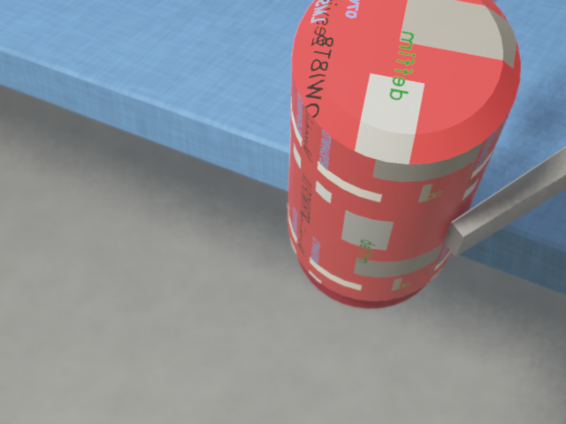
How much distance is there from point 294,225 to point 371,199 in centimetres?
7.8

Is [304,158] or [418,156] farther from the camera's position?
[304,158]

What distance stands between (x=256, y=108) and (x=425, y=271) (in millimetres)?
237

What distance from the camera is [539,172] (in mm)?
373

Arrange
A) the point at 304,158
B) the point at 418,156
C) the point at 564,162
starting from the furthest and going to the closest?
1. the point at 564,162
2. the point at 304,158
3. the point at 418,156

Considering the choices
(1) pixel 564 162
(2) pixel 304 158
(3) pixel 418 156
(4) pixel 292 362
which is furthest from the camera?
(4) pixel 292 362

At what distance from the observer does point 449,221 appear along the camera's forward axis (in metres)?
0.365

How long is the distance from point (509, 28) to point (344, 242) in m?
0.091

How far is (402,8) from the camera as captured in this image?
319 mm

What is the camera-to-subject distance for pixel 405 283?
1.337 ft

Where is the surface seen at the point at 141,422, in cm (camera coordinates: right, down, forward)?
(-16.3, 24.2, 132.7)

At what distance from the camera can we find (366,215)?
347 millimetres

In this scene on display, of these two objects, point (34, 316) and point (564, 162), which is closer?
point (564, 162)

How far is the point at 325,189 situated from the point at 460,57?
6.0cm

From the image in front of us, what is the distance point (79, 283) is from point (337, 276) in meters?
1.137

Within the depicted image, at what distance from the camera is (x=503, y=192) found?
370mm

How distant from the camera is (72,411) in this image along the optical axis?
134.3 cm

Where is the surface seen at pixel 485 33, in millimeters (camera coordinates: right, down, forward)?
(56, -49, 317)

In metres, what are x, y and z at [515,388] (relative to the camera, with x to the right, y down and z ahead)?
(0.271, 0.206, 1.348)

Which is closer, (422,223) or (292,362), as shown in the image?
(422,223)

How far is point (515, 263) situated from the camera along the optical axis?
55.2 cm

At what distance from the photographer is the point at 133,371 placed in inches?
54.60

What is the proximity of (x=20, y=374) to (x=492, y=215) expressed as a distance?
3.637 ft
